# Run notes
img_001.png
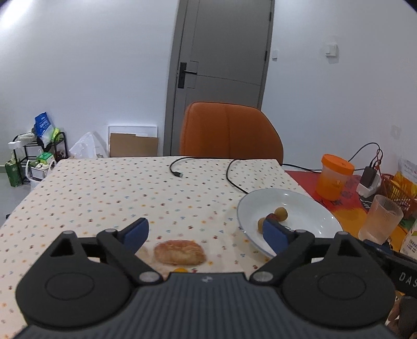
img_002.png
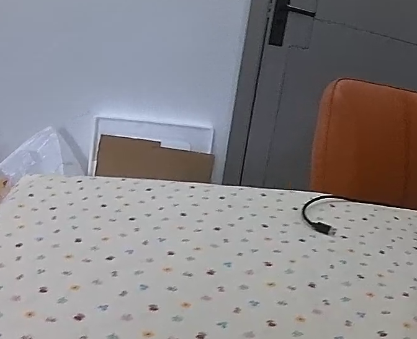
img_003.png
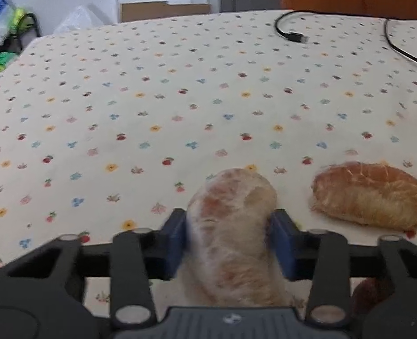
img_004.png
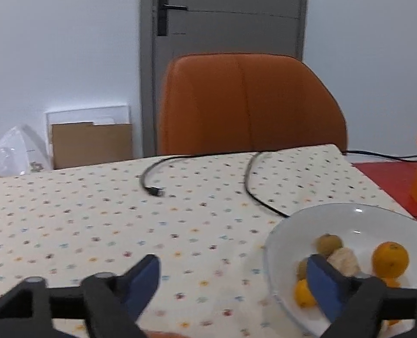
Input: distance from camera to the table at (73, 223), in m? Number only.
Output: 0.364
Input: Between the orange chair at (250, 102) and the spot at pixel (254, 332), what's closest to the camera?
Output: spot at pixel (254, 332)
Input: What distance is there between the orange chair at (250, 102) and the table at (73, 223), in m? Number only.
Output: 0.489
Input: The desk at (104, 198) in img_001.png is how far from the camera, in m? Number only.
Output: 0.351
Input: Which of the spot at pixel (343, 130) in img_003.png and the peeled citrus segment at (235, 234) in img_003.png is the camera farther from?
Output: spot at pixel (343, 130) in img_003.png
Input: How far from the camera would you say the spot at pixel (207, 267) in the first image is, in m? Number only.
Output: 0.245
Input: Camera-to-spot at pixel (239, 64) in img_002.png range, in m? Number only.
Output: 1.728
